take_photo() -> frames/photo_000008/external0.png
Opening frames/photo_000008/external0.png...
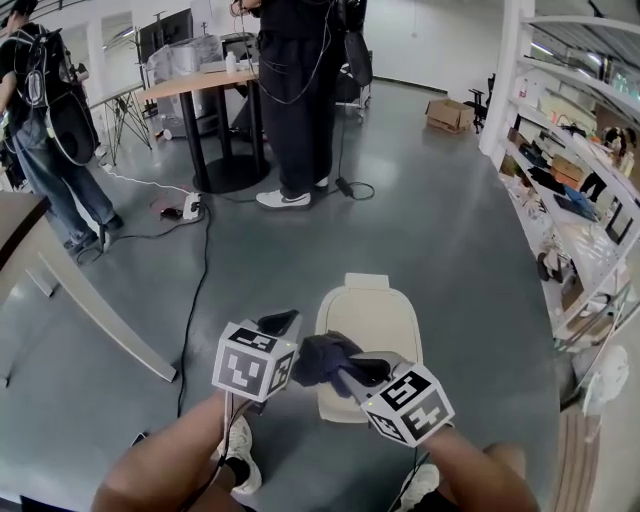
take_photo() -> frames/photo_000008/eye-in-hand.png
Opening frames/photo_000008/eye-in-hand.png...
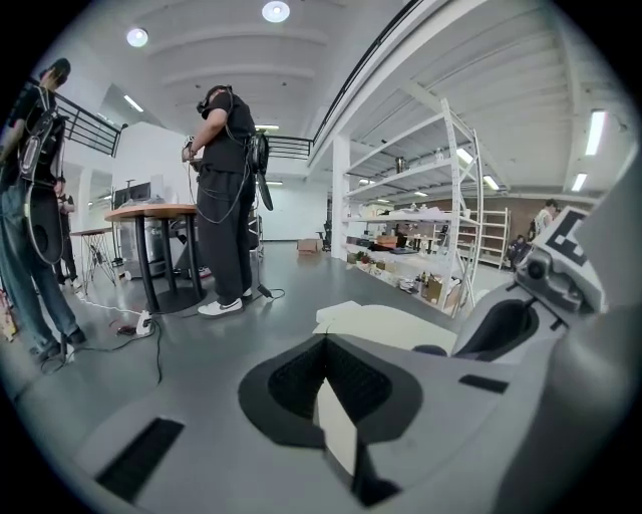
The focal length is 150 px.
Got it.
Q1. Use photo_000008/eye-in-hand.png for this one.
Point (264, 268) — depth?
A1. about 7.0 feet

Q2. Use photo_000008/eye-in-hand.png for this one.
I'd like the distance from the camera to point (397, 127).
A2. about 7.3 feet

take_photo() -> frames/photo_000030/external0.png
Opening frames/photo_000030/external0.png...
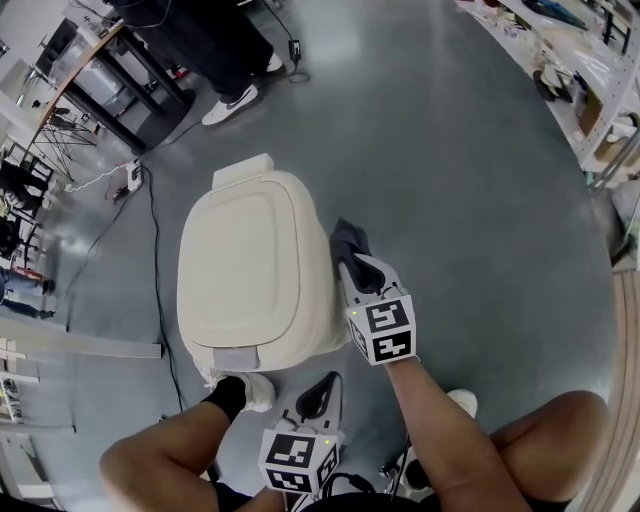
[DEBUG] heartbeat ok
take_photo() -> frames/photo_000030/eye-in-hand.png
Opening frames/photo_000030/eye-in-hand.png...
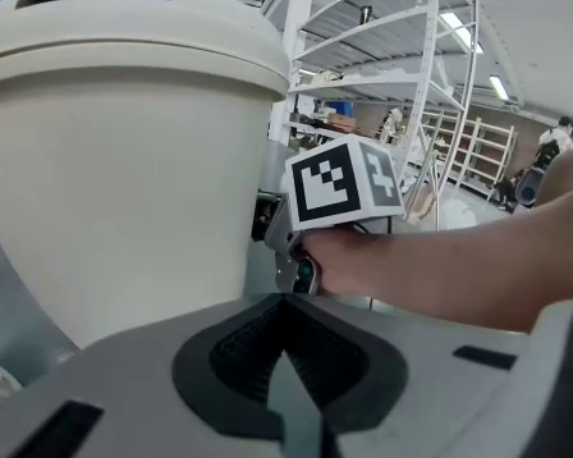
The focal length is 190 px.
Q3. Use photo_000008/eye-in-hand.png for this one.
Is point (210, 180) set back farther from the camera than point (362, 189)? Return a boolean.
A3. false

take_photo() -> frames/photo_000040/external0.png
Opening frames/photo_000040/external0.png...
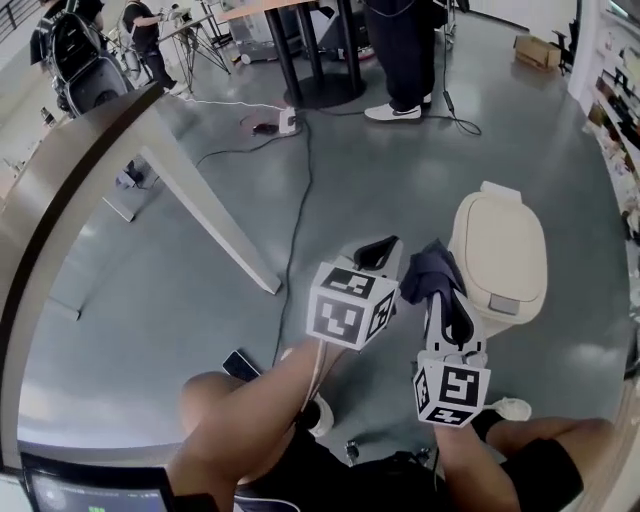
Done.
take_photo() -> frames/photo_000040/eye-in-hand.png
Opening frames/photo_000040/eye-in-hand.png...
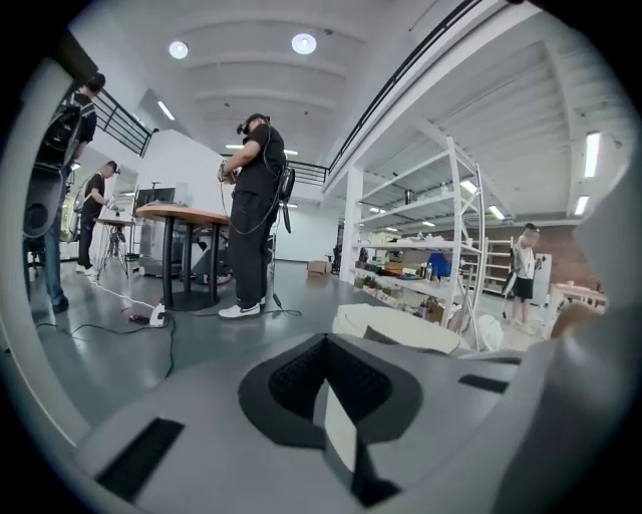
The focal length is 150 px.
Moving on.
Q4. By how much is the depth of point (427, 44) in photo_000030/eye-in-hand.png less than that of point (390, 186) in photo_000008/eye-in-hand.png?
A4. 3.7 feet

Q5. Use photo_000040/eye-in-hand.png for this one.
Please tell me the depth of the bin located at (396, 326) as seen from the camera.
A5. about 0.9 feet

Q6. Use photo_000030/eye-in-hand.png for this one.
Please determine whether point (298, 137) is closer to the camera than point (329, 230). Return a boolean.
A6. false

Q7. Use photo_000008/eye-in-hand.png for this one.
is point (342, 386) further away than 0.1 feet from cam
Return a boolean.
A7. true

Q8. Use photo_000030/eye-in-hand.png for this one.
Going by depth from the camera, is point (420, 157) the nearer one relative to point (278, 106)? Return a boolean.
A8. true

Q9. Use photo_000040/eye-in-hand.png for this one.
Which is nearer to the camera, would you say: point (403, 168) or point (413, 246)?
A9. point (413, 246)

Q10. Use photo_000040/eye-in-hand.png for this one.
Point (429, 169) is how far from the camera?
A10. about 4.4 feet

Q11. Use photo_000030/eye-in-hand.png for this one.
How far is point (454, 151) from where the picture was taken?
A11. about 3.4 feet

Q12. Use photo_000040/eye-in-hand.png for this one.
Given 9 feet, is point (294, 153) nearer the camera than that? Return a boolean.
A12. false

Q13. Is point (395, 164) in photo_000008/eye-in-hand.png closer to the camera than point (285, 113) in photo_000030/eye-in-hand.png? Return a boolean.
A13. true

